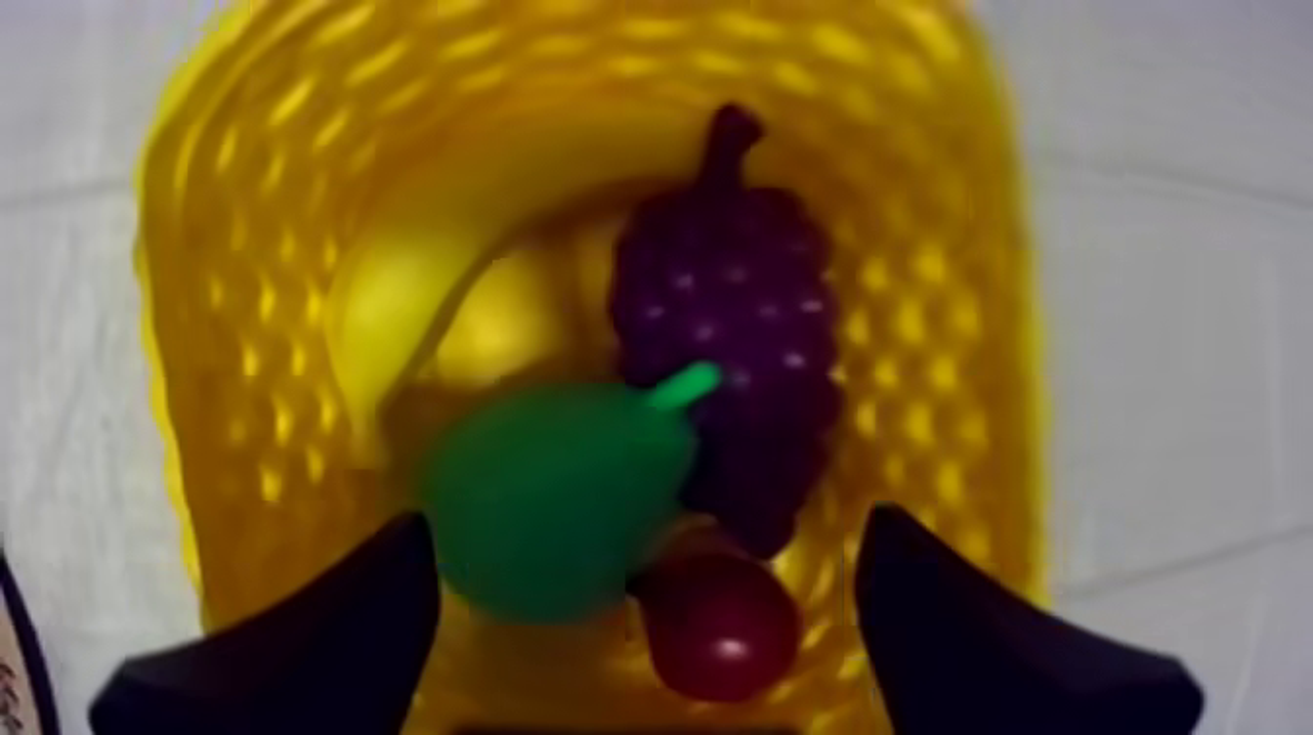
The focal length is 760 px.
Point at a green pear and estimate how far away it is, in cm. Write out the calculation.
Position in the image: (555, 497)
Edges: (561, 386), (593, 610)
Size in the image = √((593 − 561)² + (610 − 386)²) = 226 px
Physical size ≈ 5.7 cm
Distance = focal length × physical size / size in the image = 760 × 5.7 / 226 = 19.2 cm
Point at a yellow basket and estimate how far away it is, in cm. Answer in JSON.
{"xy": [235, 294], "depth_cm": 14.3}
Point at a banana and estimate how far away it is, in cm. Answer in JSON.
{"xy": [421, 294], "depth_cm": 19.0}
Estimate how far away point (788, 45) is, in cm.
18.3
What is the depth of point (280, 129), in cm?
14.8
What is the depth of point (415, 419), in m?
0.199
